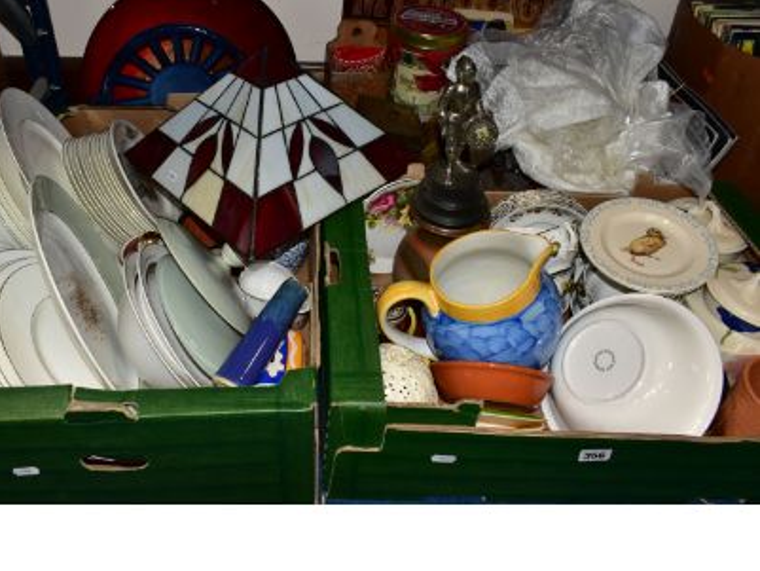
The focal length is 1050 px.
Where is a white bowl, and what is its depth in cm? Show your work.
Location: (637, 368)
Endpoints: (552, 367), (723, 370)
Apparent size = sqrt((723 - 552)**2 + (370 - 367)**2) = 171 px
Real size ~ 17.3 cm
Distance = focal length * real size / apparent size = 1050 * 17.3 / 171 = 106.2 cm
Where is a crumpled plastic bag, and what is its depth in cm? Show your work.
Location: (590, 99)
Endpoints: (486, 33), (709, 175)
Apparent size = sqrt((709 - 486)**2 + (175 - 33)**2) = 264 px
Real size ~ 32.7 cm
Distance = focal length * real size / apparent size = 1050 * 32.7 / 264 = 130.1 cm
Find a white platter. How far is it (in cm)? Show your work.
Location: (82, 279)
Endpoints: (44, 177), (122, 387)
Apparent size = sqrt((122 - 44)**2 + (387 - 177)**2) = 224 px
Real size ~ 22.9 cm
Distance = focal length * real size / apparent size = 1050 * 22.9 / 224 = 107.3 cm
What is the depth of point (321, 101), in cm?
116.8
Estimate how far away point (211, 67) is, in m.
1.369
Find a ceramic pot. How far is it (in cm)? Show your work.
Location: (484, 302)
Endpoints: (378, 315), (558, 293)
Apparent size = sqrt((558 - 378)**2 + (315 - 293)**2) = 181 px
Real size ~ 17.8 cm
Distance = focal length * real size / apparent size = 1050 * 17.8 / 181 = 103.3 cm
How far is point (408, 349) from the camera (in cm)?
108.2
